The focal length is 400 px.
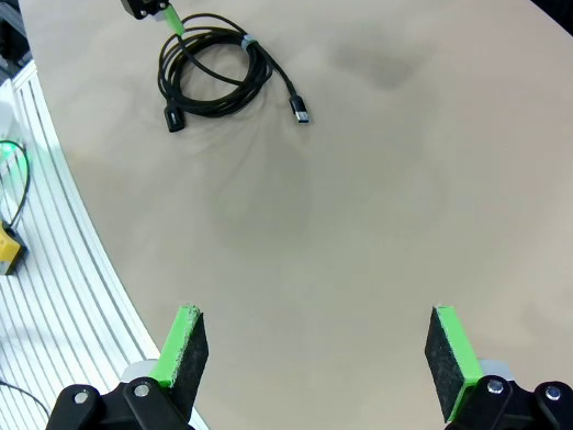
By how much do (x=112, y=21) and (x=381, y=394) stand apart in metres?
0.616

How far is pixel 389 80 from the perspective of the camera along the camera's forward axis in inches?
15.74

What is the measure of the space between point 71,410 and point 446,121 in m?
0.393

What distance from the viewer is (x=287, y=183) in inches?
15.54

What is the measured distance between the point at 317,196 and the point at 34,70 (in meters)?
0.806

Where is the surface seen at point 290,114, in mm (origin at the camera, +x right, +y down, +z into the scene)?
(4, -107, 414)

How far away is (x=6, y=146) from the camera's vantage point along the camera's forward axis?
69.9 centimetres

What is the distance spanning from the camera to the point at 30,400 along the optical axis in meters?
0.558

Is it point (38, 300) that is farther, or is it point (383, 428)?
point (38, 300)

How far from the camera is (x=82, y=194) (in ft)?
1.478

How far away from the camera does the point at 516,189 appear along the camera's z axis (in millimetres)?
343

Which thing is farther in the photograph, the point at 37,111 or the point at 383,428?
the point at 37,111

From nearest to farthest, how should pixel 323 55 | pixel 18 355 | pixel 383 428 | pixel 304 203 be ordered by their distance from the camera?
pixel 383 428 < pixel 304 203 < pixel 323 55 < pixel 18 355

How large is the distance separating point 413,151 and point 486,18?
21.1 centimetres

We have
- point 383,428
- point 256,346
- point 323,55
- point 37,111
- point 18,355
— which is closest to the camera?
point 383,428

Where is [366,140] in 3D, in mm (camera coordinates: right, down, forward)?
(79, -74, 388)

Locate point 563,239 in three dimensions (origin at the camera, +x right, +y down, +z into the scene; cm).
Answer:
(26.8, 2.3, 32.0)

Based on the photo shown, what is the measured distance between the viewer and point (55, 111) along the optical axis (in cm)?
50.3

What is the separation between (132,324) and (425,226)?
1.434 ft

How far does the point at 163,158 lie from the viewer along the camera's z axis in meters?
0.435

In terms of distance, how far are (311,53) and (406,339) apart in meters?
0.322

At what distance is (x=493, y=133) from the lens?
36.1 cm

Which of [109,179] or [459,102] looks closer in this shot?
[459,102]
